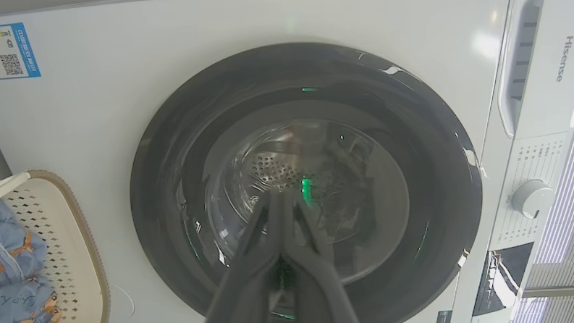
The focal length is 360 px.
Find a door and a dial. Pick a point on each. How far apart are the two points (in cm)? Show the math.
Door: at (406, 99), depth ~ 39.4 cm
Dial: at (531, 198), depth ~ 46.5 cm
Difference in the image plane ~ 22.7 cm
Depth difference = 46.5 - 39.4 = 7.1 cm
Total distance = sqrt(difference in the image plane**2 + depth difference**2) = sqrt(22.7**2 + 7.1**2) = 23.8 cm
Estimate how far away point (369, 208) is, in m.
0.527
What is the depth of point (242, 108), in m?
0.429
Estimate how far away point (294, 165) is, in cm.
51.8
